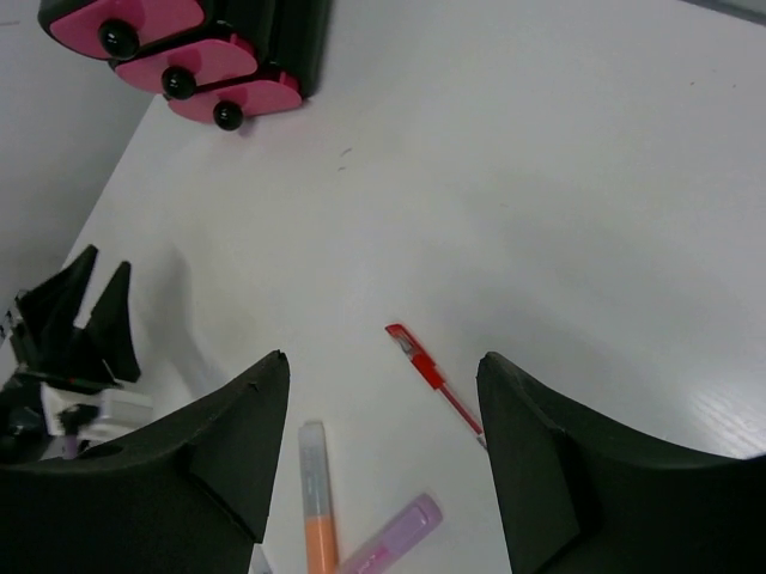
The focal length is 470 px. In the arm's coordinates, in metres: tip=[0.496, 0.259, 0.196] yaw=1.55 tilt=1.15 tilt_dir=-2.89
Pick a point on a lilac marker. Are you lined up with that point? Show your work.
Lilac marker: at (395, 535)
Where the gripper would land if lowered straight down: (537, 379)
Error right in the picture ≈ -0.107 m
Error up in the picture ≈ -0.110 m
Picture right, in the arm's axes = (cos(yaw), sin(yaw)) = (cos(1.55), sin(1.55)) = (0.021, 1.000)
Picture up, in the arm's axes = (-sin(yaw), cos(yaw)) = (-1.000, 0.021)
Move = error right × picture right + error up × picture up = -0.107 × (0.021, 1.000) + (-0.110) × (-1.000, 0.021) = (0.108, -0.109) m
Goal = tip + move = (0.496, 0.259) + (0.108, -0.109) = (0.604, 0.150) m
Distance to move = √(0.108² + (-0.109)²) = 0.153 m
Lined up (within 0.02 m)? 0.153 ≥ 0.02, so no
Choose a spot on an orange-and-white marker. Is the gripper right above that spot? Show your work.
Orange-and-white marker: at (315, 502)
Where the gripper would land if lowered straight down: (537, 379)
Error right in the picture ≈ -0.183 m
Error up in the picture ≈ -0.096 m
Picture right, in the arm's axes = (cos(yaw), sin(yaw)) = (cos(1.55), sin(1.55)) = (0.021, 1.000)
Picture up, in the arm's axes = (-sin(yaw), cos(yaw)) = (-1.000, 0.021)
Move = error right × picture right + error up × picture up = -0.183 × (0.021, 1.000) + (-0.096) × (-1.000, 0.021) = (0.092, -0.185) m
Goal = tip + move = (0.496, 0.259) + (0.092, -0.185) = (0.588, 0.074) m
Distance to move = √(0.092² + (-0.185)²) = 0.207 m
Lined up (within 0.02 m)? 0.207 ≥ 0.02, so no
